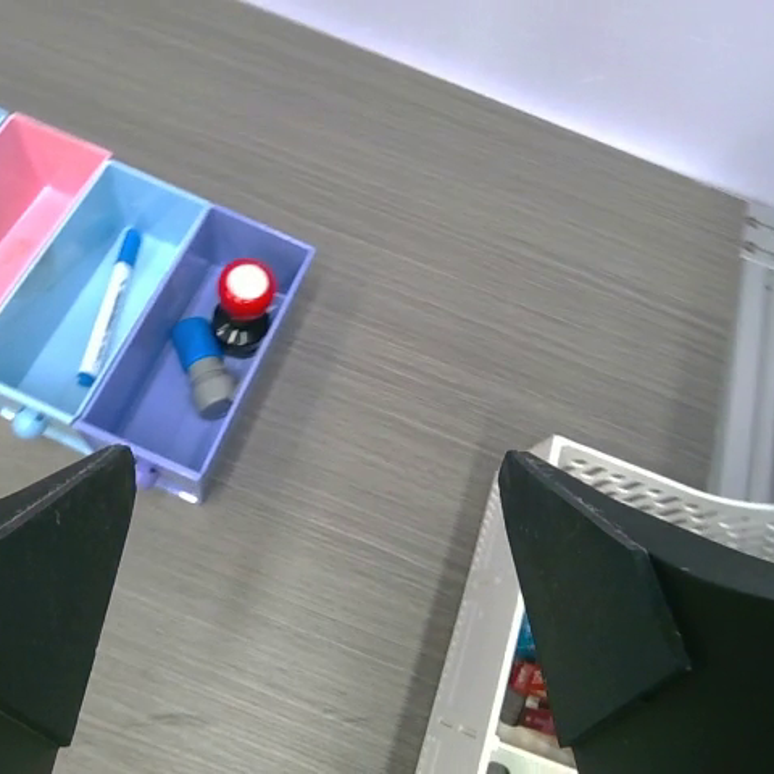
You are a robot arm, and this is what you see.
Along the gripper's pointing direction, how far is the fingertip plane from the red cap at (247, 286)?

Still 208 mm.

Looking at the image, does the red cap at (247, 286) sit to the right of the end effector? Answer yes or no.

no

